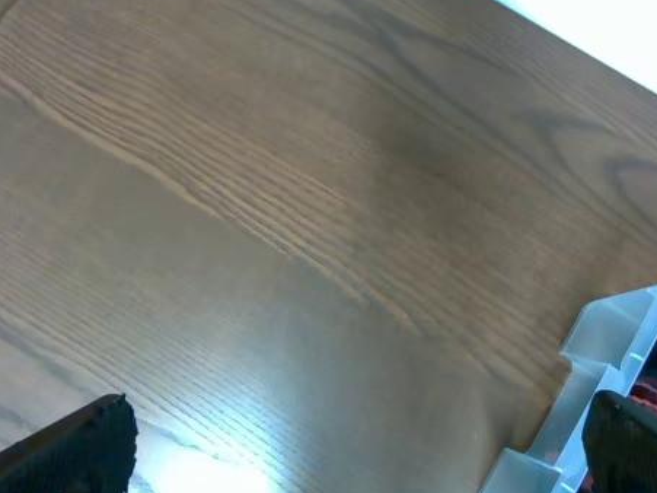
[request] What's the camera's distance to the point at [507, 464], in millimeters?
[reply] 411 mm
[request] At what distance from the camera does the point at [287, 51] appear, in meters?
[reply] 0.489 m
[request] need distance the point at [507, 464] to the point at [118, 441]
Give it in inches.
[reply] 16.0 in
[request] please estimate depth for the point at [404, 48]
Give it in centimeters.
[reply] 49.3 cm
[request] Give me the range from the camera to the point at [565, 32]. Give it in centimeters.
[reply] 49.3 cm
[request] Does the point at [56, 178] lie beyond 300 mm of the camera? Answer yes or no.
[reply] yes
